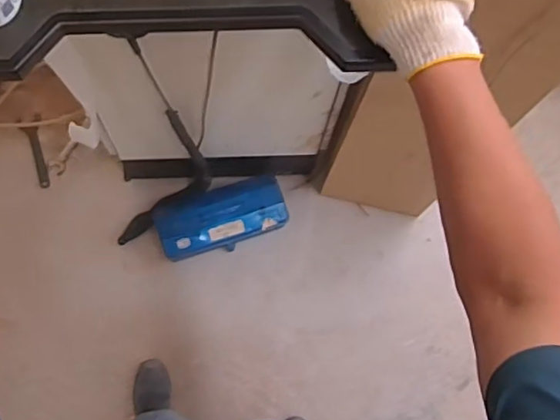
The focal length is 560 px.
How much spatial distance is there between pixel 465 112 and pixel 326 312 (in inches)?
47.48

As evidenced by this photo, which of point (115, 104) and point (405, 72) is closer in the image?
point (405, 72)

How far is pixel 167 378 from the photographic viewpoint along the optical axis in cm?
146.6

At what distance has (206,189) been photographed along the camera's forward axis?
1629 millimetres

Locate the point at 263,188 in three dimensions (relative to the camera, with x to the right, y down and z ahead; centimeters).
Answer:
(-4.9, -5.5, 152.2)

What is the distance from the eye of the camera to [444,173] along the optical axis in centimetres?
50.1

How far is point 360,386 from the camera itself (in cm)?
154.9

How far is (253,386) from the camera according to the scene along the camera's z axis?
1.463 metres

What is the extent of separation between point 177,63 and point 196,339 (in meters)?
0.749

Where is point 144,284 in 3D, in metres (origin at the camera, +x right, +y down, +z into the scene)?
(-0.385, 0.212, 1.542)

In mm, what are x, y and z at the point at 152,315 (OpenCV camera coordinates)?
(-355, 295, 1513)

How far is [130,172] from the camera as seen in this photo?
5.429 feet

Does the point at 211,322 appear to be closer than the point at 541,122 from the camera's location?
Yes

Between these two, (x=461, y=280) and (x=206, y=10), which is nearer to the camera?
(x=461, y=280)

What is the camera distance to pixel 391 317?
5.196 ft

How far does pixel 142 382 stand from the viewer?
56.91 inches

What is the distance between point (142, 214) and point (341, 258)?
23.48 inches

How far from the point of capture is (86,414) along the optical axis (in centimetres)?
138.9

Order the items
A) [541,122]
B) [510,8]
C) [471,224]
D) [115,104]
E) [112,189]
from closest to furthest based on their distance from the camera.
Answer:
[471,224]
[510,8]
[115,104]
[112,189]
[541,122]

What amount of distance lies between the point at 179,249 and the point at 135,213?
0.687 feet

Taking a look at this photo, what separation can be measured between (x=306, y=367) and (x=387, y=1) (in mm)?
1100

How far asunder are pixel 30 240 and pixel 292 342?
0.822 metres

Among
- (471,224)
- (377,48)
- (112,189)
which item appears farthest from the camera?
(112,189)
